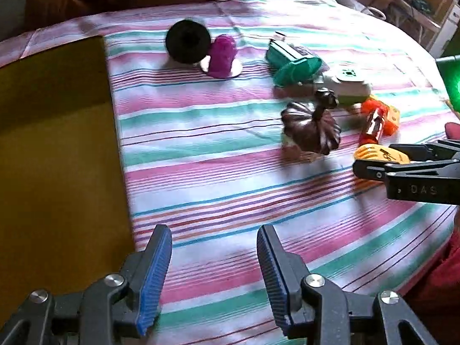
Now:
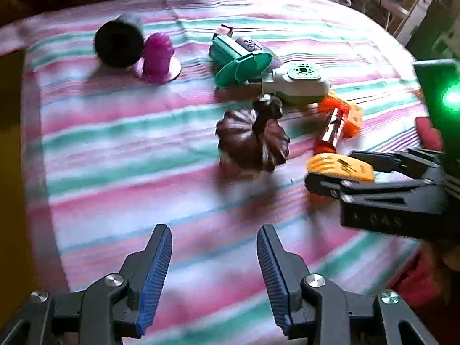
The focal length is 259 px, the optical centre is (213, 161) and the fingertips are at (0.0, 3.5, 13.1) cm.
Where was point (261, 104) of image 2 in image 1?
[320, 95]
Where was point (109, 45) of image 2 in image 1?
[179, 42]
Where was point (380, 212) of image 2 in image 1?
[419, 182]
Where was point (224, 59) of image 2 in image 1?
[280, 61]
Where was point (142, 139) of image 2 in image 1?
[213, 123]
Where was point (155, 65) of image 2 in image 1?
[221, 63]
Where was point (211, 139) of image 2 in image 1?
[273, 128]
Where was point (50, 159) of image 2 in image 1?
[128, 135]
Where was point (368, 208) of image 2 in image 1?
[409, 179]
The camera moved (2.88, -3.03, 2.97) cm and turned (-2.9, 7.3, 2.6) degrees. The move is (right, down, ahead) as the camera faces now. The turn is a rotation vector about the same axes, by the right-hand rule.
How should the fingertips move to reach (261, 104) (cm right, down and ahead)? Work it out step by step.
In image 1: (320, 95)
Lens distortion: too large to triangulate
Depth by eye ~ 18.4 cm
Right of the camera ~ 3.5 cm
Down from the camera ~ -4.2 cm
Offset = (right, down, depth) - fingertips = (3.5, -4.2, 18.4) - (0.0, 3.5, 13.1) = (3.5, -7.7, 5.3) cm
Is that point where the fingertips would close? no
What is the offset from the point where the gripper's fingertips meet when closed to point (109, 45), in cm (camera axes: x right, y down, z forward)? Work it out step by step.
In image 1: (179, 42)
Lens distortion: too large to triangulate
Depth by eye ~ 24.7 cm
Right of the camera ~ -11.4 cm
Down from the camera ~ -12.8 cm
Offset = (right, down, depth) - fingertips = (-11.4, -12.8, 24.7) - (0.0, 3.5, 13.1) = (-11.4, -16.3, 11.6) cm
Is that point where the fingertips would close? no
